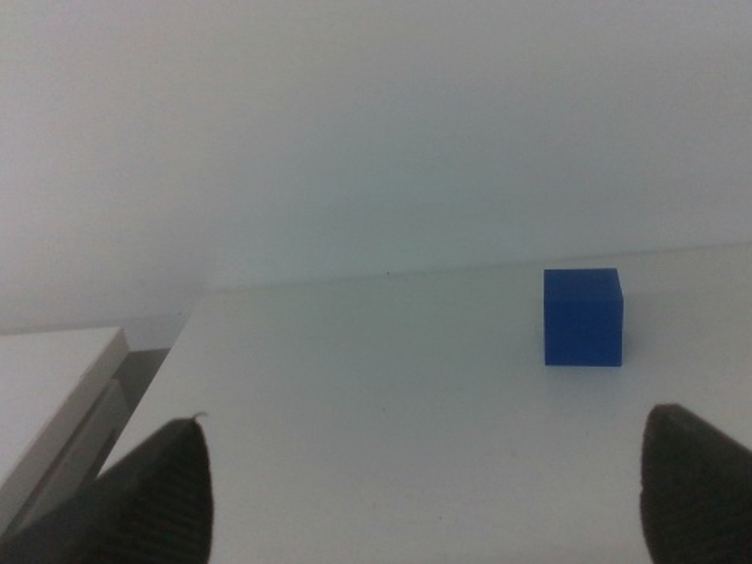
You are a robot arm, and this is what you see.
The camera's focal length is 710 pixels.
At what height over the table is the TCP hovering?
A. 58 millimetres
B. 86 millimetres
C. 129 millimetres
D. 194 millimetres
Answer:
D.
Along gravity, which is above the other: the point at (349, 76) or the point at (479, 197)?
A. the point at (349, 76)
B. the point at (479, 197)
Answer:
A.
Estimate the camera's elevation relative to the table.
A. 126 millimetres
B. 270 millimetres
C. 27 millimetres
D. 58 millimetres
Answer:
B.
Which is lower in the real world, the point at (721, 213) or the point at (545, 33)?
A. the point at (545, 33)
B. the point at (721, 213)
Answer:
B.
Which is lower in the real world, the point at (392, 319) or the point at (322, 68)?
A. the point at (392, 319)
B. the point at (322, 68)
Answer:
A.
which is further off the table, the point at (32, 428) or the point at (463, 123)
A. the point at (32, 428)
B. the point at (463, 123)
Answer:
B.
